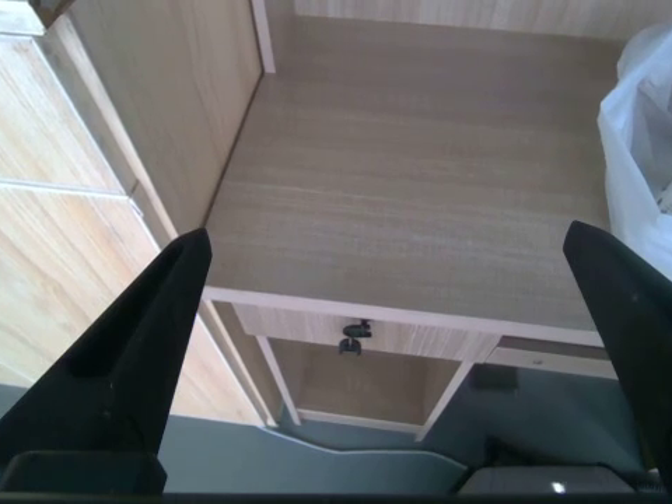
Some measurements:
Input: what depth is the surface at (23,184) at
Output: 13.7 inches
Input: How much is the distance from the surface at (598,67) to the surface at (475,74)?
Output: 6.6 inches
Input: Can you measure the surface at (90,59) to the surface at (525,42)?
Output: 22.8 inches
